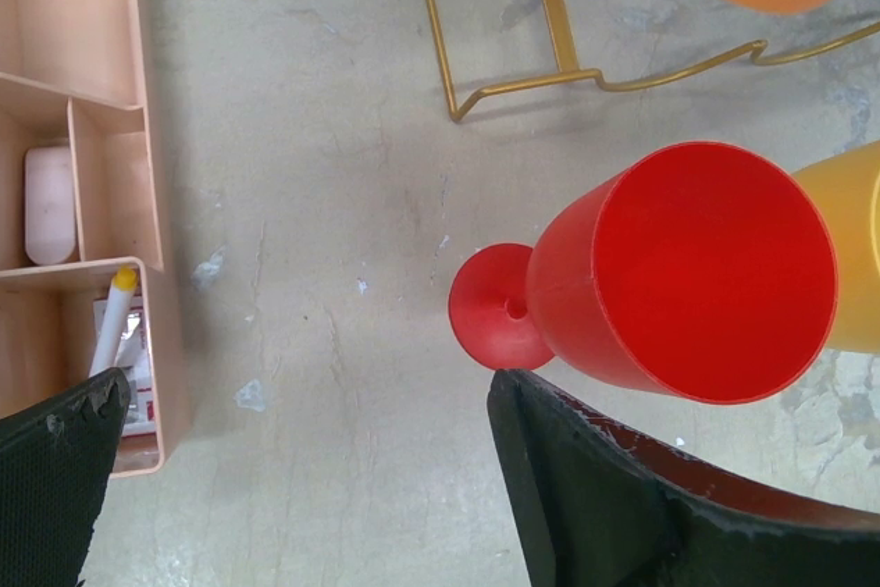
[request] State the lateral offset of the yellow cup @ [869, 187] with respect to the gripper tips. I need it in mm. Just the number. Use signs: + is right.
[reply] +178
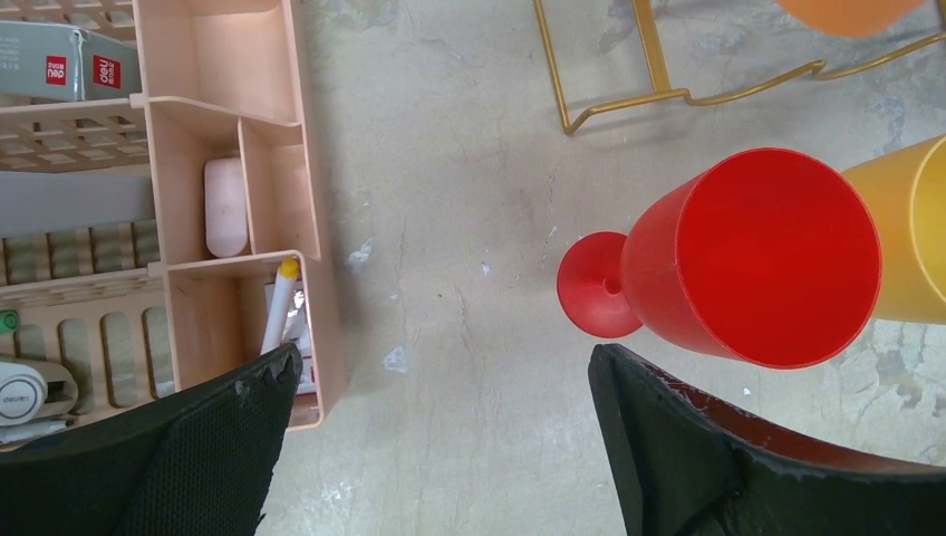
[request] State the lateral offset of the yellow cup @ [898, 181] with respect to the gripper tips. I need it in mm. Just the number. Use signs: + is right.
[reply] +176
